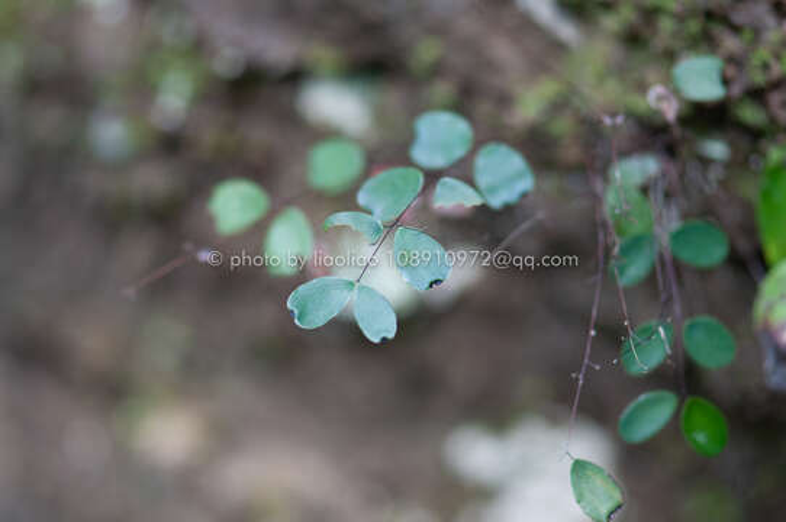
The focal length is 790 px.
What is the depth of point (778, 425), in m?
0.249
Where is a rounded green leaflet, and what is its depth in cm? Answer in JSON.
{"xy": [390, 192], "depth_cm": 15.6}
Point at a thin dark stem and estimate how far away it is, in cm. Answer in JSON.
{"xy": [592, 315], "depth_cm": 17.0}
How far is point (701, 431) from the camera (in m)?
0.156
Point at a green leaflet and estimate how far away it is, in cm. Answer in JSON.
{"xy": [287, 242], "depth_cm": 18.3}
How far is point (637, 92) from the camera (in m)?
0.200
